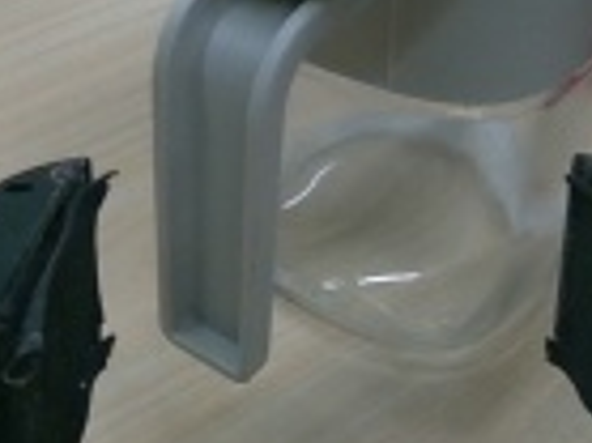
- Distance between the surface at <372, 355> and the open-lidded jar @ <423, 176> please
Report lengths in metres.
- 0.060 m
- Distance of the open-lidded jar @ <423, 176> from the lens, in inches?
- 9.6 in
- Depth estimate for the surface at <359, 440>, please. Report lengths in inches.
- 7.4 in
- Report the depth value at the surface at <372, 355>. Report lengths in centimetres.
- 20.5 cm
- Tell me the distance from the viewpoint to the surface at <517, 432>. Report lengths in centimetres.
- 19.0 cm
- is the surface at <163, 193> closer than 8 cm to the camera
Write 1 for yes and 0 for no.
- 0
